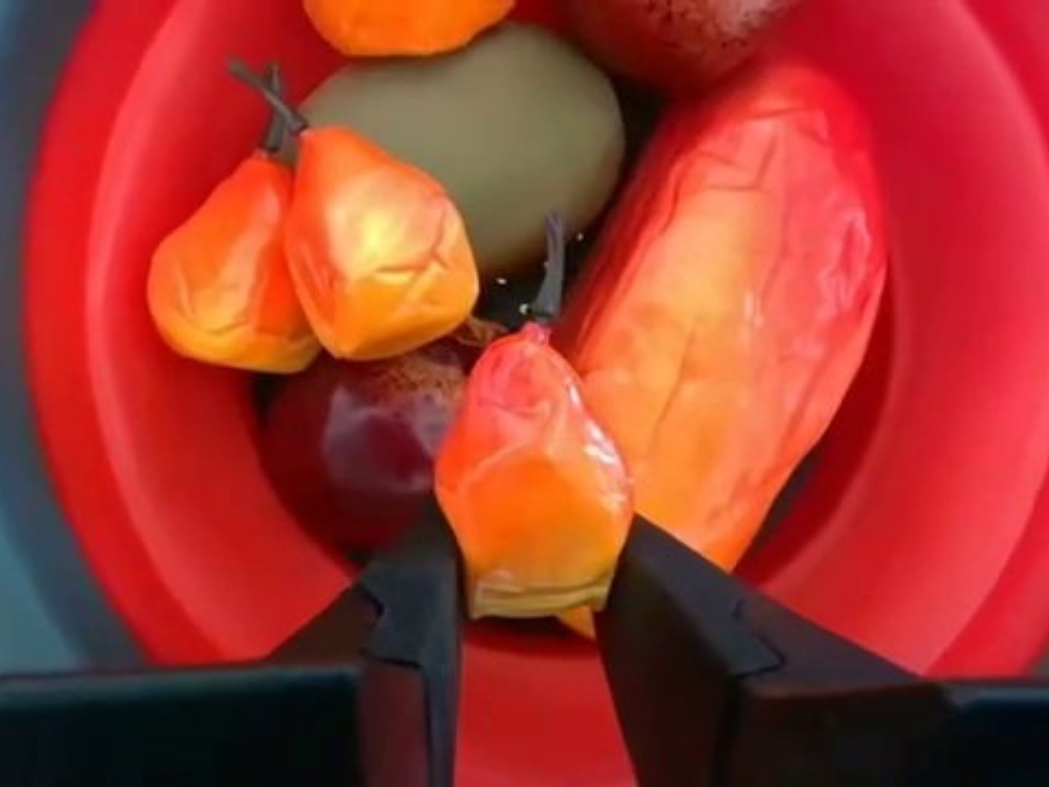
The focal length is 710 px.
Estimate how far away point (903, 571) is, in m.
0.138
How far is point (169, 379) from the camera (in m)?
0.123
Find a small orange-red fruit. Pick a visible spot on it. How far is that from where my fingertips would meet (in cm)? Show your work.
Where the fingertips would meet: pixel (528, 524), depth ≈ 11.0 cm
Small orange-red fruit: pixel (532, 475), depth ≈ 8.9 cm
Ahead = object depth − fingertip depth = 8.9 − 11.0 = -2.1 cm
Right of the fingertips ≈ -0.1 cm
Down from the fingertips ≈ -1.0 cm
Distance = √(ahead² + right² + down²) = √((-2.1)² + (-0.1)² + (-1.0)²) = 2.3 cm
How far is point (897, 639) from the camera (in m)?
0.132
